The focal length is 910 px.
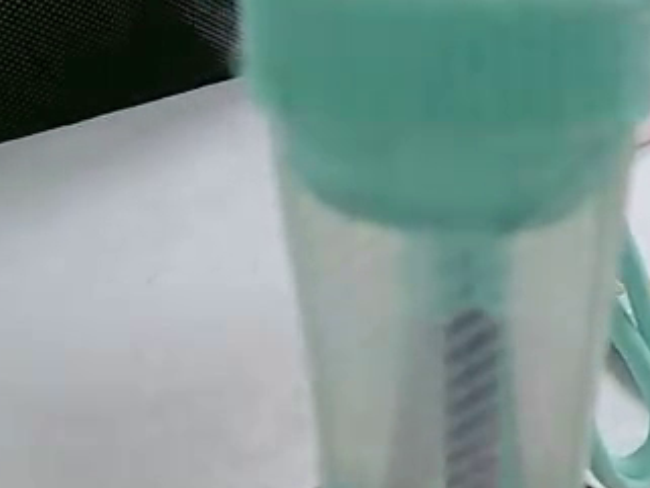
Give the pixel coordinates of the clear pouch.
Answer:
(450, 134)

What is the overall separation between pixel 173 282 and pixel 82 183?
0.331ft

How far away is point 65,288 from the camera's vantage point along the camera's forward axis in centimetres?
39.8

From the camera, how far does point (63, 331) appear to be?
1.234 ft

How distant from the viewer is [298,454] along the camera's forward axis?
0.994 ft

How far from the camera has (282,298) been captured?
37.0 cm

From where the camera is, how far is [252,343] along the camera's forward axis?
1.155 feet

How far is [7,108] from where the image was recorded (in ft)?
1.790

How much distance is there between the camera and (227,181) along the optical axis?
1.455ft

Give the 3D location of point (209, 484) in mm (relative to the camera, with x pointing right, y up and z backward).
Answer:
(-38, -79, -300)

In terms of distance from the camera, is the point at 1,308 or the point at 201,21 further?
the point at 201,21

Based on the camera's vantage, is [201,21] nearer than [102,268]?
No

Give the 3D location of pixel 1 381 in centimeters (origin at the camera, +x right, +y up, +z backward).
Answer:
(-12.2, -5.3, -35.9)

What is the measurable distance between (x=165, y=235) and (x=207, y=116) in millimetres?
101

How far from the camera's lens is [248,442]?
312 mm

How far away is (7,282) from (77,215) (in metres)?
0.049

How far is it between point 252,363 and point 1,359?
101 mm
